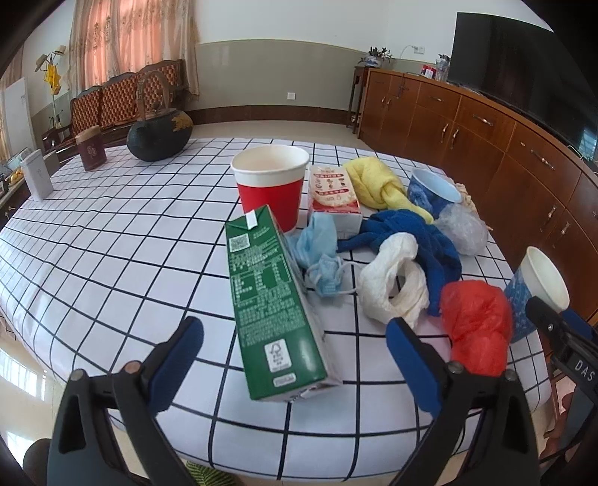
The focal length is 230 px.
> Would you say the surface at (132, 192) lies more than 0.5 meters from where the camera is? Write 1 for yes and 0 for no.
0
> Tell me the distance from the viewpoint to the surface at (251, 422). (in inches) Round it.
4 inches
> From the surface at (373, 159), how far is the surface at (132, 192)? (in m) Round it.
0.36 meters
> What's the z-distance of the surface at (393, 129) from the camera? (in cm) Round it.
140 centimeters
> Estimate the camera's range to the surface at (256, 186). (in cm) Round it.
18 centimeters
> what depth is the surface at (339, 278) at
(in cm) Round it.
17 centimeters
